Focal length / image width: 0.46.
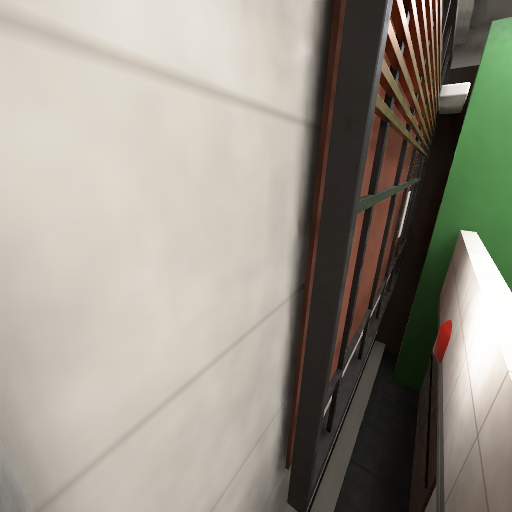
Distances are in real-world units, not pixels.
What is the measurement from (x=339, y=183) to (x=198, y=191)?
226 millimetres

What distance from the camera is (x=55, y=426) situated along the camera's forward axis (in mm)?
180

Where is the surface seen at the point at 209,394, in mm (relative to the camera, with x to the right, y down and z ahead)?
(-62, 184, 334)

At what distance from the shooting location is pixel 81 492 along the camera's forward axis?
0.21m

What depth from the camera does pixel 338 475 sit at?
1.43 meters

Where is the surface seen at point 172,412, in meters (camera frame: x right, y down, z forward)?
(-0.093, 0.175, 0.281)

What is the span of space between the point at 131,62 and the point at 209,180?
105 mm

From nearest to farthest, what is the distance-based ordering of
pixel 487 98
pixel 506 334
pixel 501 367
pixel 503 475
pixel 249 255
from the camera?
pixel 249 255, pixel 503 475, pixel 501 367, pixel 506 334, pixel 487 98

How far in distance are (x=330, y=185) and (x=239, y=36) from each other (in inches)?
8.50

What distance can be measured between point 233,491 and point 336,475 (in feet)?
4.44

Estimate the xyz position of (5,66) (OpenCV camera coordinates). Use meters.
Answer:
(-0.123, -0.093, 0.124)

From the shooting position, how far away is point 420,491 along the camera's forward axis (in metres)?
1.18

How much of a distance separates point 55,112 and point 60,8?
0.05 m

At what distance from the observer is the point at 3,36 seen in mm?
121

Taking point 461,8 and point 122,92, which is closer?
point 122,92

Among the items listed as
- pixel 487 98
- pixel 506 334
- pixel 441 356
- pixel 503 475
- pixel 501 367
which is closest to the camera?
pixel 503 475

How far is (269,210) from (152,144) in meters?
0.19

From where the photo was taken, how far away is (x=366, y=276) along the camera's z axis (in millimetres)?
1090

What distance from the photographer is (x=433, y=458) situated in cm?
111.1

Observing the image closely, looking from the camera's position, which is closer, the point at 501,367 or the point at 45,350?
the point at 45,350

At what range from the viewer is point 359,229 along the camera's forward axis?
2.504 ft

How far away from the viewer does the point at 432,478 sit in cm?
104.6

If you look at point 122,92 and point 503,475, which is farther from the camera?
point 503,475
